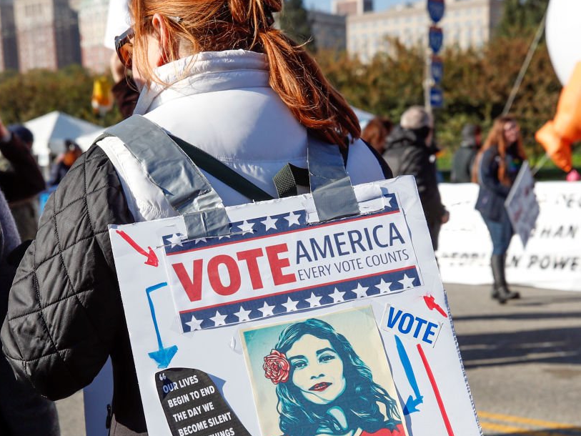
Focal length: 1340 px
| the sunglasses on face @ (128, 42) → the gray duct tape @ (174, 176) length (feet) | 1.2 |
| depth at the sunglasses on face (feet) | 7.5 |
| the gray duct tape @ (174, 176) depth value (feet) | 6.7 |
